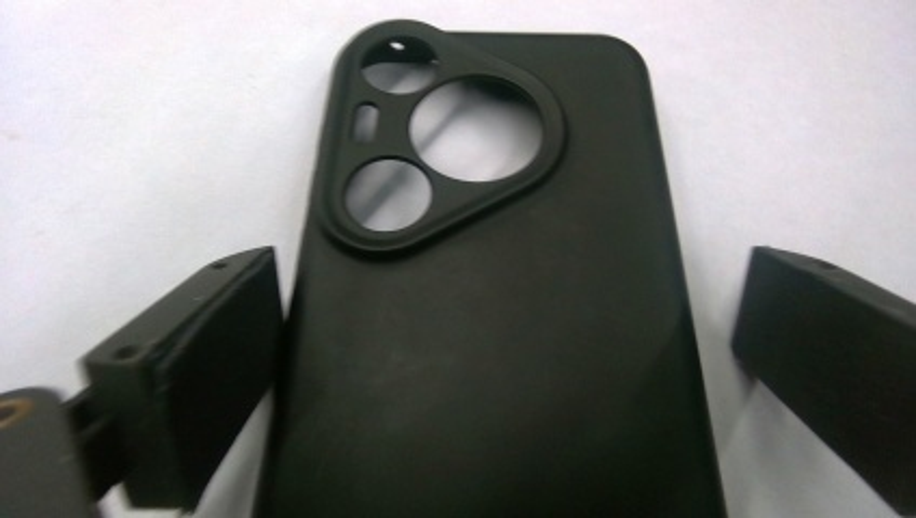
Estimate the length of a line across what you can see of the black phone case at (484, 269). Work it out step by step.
Actual size ~ 7.5 cm
Edge pixels: (299, 269), (681, 269)
Size in the image = 681 - 299 = 382 px
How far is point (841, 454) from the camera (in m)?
0.067
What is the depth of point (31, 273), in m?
0.103
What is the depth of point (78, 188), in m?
0.112
